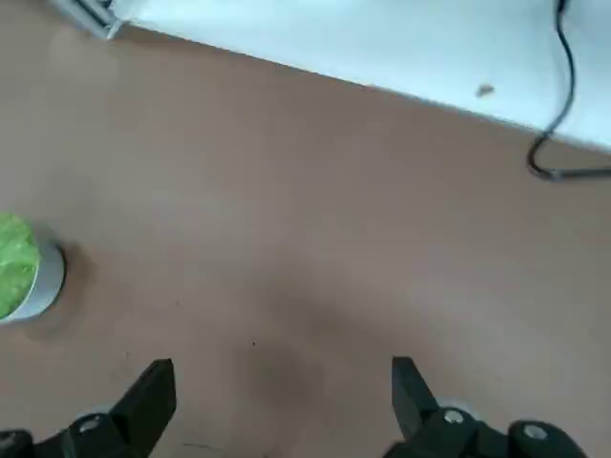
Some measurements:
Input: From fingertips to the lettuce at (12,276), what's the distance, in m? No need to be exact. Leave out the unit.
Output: 0.43
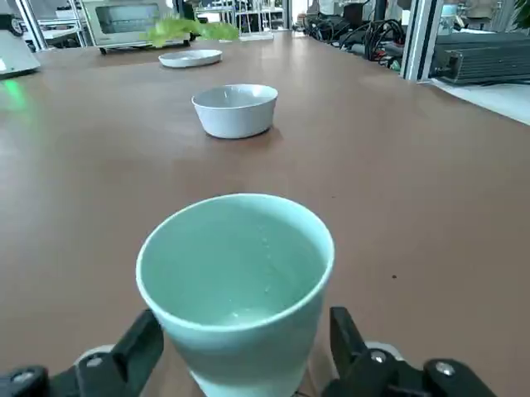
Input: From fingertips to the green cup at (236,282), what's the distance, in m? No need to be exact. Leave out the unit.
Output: 0.02
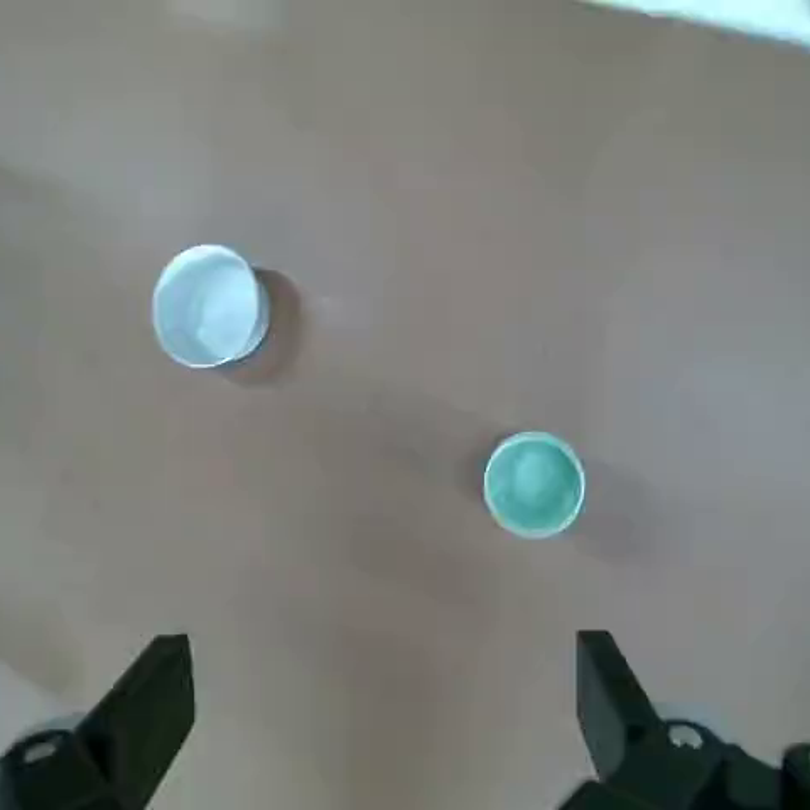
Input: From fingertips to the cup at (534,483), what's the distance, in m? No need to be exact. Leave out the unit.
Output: 0.42
